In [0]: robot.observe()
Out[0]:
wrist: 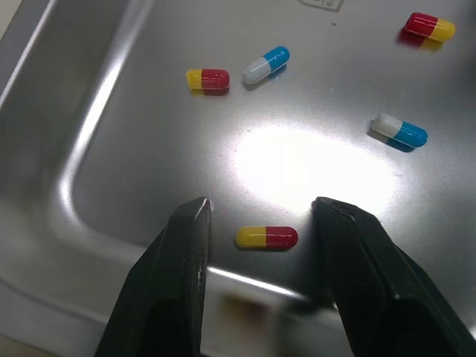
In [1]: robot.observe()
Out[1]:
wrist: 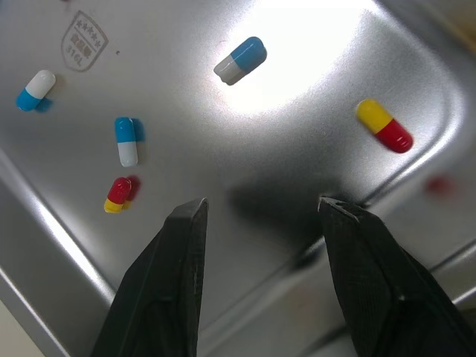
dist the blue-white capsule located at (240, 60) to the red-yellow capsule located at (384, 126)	0.052 metres.
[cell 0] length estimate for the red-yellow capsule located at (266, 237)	0.021 metres.
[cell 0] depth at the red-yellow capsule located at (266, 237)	0.098 metres.
